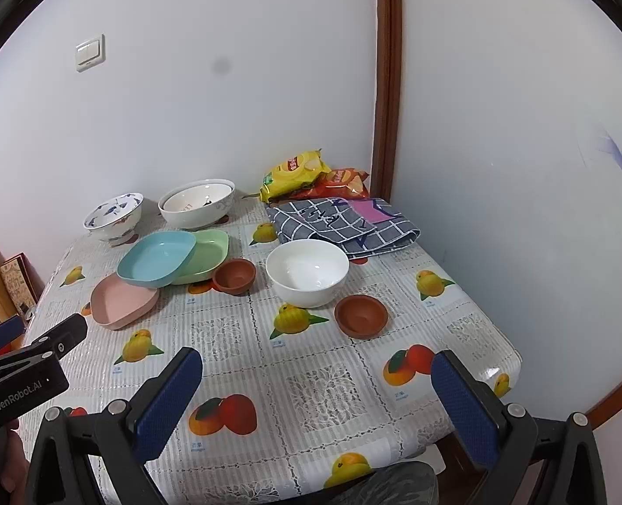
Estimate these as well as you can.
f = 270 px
### What depth would a depth sensor at the camera report for pixel [275, 405]?
(1) 53.0 cm (2) 27.4 cm
2

### What depth would a depth sensor at the camera report for pixel [165, 334]?
(1) 35.1 cm (2) 57.9 cm
1

### What depth would a depth sensor at the camera report for pixel [331, 259]?
(1) 64.8 cm (2) 42.8 cm (3) 98.2 cm
2

### What depth would a depth sensor at the camera report for pixel [386, 339]?
(1) 15.1 cm (2) 34.9 cm (3) 53.2 cm (4) 22.9 cm
2

### What depth would a depth sensor at the camera report for pixel [525, 287]?
(1) 24.3 cm (2) 40.2 cm
2

### What depth would a depth sensor at the camera report for pixel [298, 141]?
(1) 131.6 cm (2) 72.1 cm
2

### Compute the depth of pixel [228, 471] in camera coordinates.
(1) 31.4 cm (2) 8.5 cm (3) 13.1 cm (4) 20.3 cm
4

